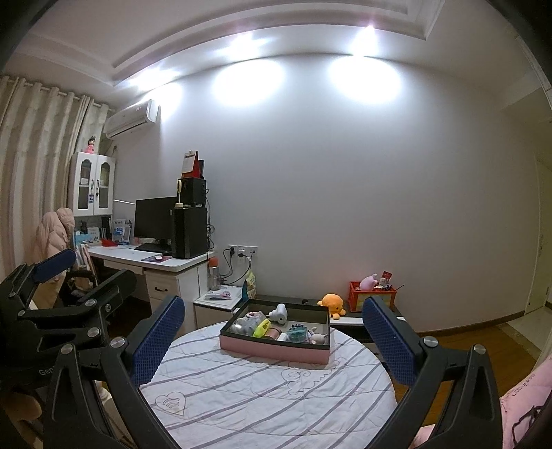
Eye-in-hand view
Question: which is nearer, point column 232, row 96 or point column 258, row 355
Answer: Point column 258, row 355.

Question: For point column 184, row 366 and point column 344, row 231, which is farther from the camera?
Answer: Point column 344, row 231.

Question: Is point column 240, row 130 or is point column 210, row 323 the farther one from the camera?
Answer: Point column 240, row 130.

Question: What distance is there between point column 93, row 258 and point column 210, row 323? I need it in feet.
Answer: 4.3 feet.

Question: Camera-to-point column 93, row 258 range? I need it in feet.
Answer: 4.8 feet.

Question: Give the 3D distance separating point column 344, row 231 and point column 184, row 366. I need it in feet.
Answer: 4.5 feet.

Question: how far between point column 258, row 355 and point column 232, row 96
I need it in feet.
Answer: 6.3 feet.

